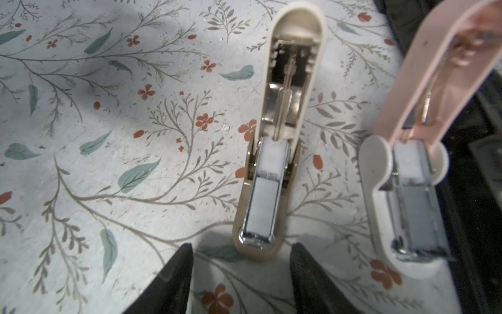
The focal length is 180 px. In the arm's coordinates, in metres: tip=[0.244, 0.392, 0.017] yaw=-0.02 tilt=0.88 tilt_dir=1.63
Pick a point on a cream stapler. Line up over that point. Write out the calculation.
Cream stapler: at (297, 31)
Where the gripper would land: (239, 253)
Offset right in the picture ≈ 0.028 m
Offset up in the picture ≈ 0.073 m
Picture right, in the arm's axes = (cos(yaw), sin(yaw)) = (cos(-0.02), sin(-0.02)) = (1.000, -0.020)
Picture up, in the arm's axes = (-sin(yaw), cos(yaw)) = (0.020, 1.000)
Move = offset right * picture right + offset up * picture up = 0.028 * (1.000, -0.020) + 0.073 * (0.020, 1.000) = (0.029, 0.072) m
Goal = tip + move = (0.244, 0.392) + (0.029, 0.072) = (0.273, 0.464) m
Distance to move = sqrt(0.029^2 + 0.072^2) = 0.078 m
Already lined up (within 0.02 m)? 0.078 >= 0.02, so no
